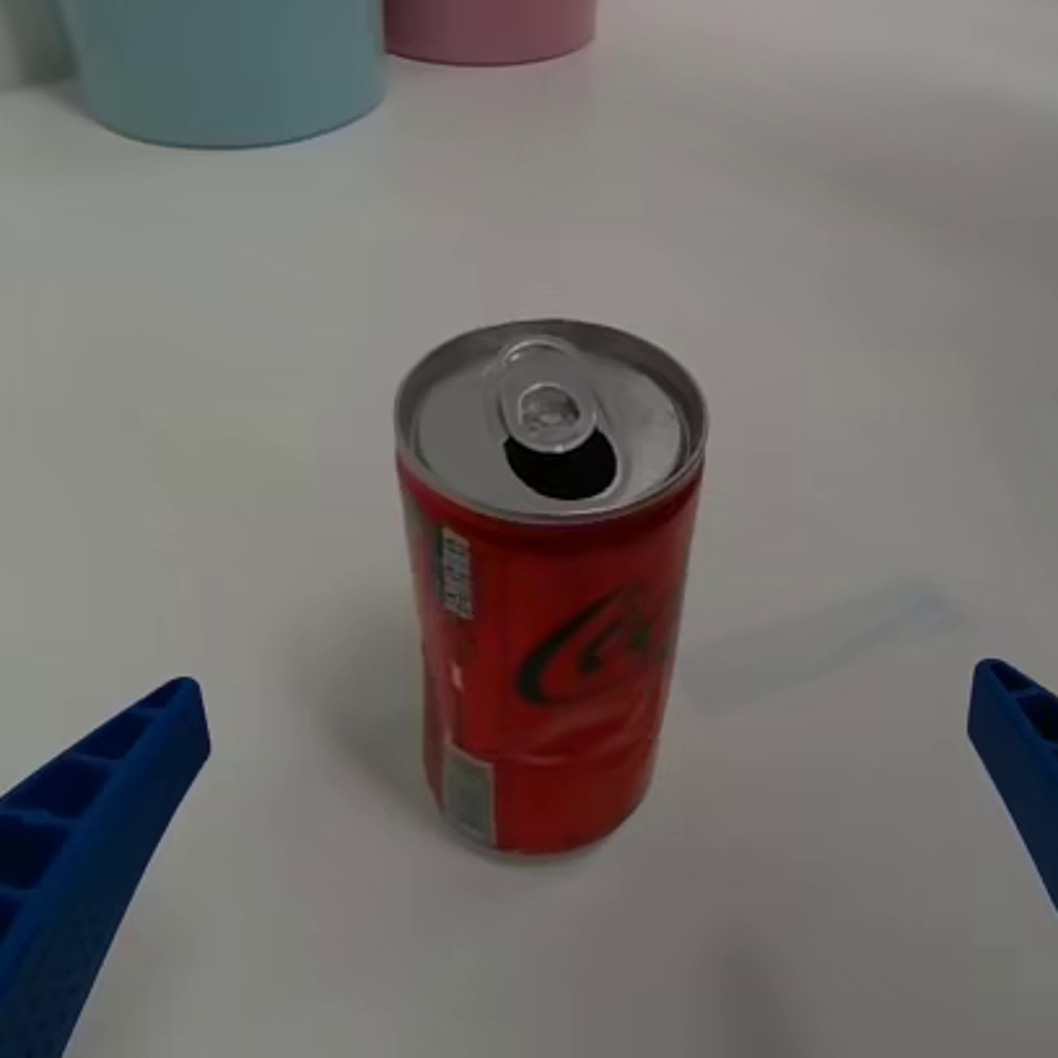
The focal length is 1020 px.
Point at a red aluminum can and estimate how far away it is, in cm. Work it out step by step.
Pixel: (553, 589)
Edges: (416, 588), (683, 588)
Size in pixels = 683 - 416 = 267 px
Actual size ≈ 4.6 cm
Distance from the camera = focal length * actual size / size in pixels = 1020 * 4.6 / 267 = 17.6 cm
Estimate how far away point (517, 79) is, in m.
0.569
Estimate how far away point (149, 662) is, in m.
0.246
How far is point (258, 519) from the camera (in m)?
0.287
